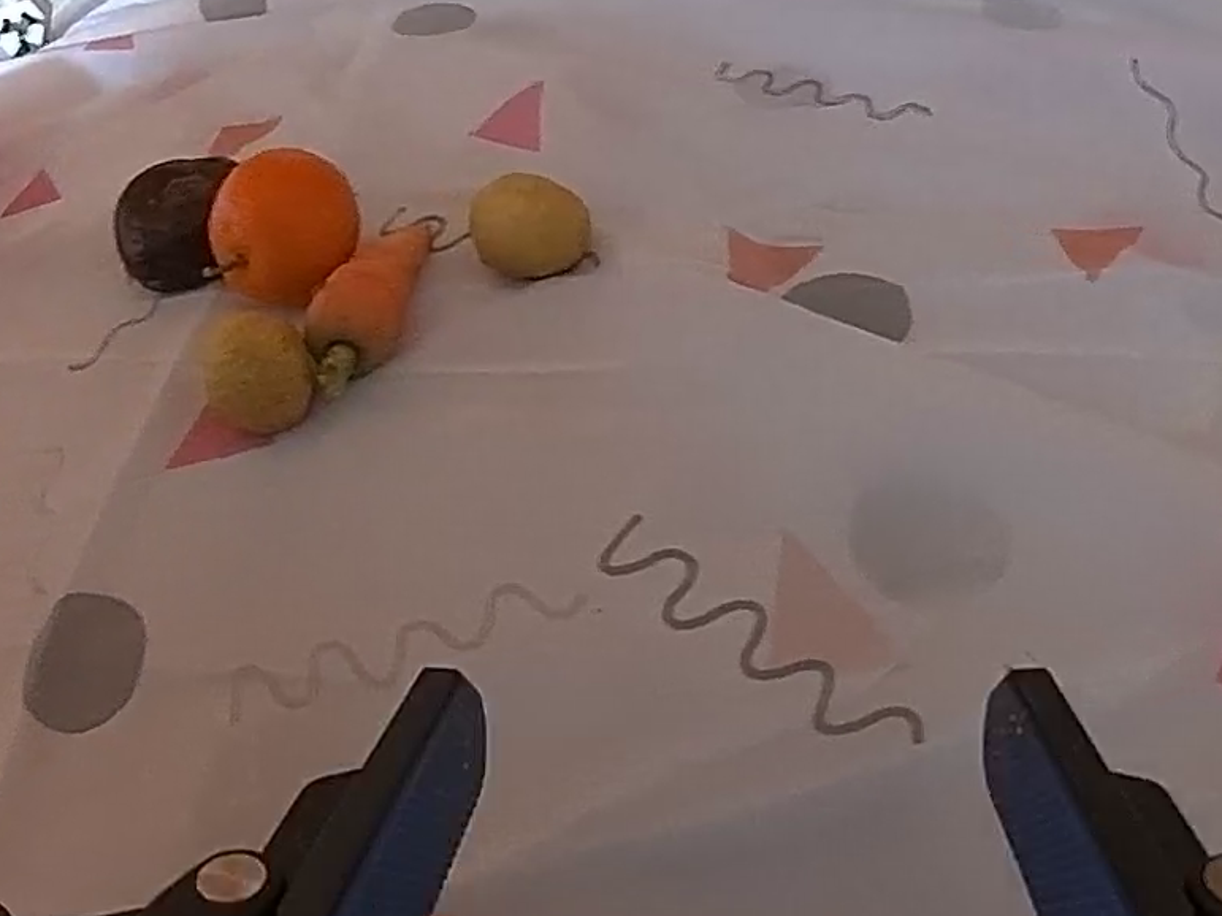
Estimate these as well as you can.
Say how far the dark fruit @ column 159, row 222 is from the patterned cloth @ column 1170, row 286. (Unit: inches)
10.1 inches.
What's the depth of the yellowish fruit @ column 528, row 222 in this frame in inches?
8.6 inches.
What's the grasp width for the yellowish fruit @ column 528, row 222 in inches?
1.1 inches.
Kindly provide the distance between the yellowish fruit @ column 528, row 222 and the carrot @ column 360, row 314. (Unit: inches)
1.8 inches.
